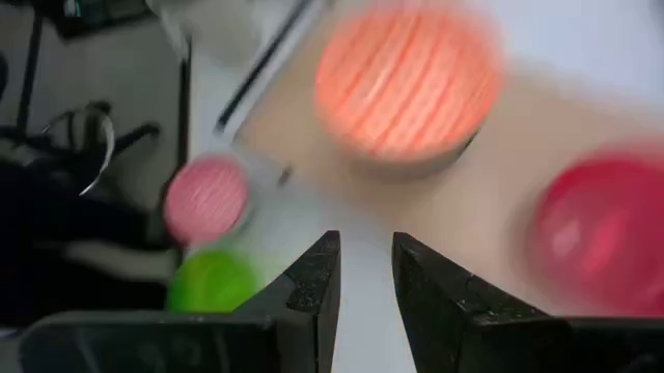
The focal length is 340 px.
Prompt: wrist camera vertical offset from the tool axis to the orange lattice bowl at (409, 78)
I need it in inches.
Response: Up 1.8 in.

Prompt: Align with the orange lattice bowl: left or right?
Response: Right.

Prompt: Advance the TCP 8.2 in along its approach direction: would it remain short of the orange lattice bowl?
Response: No.

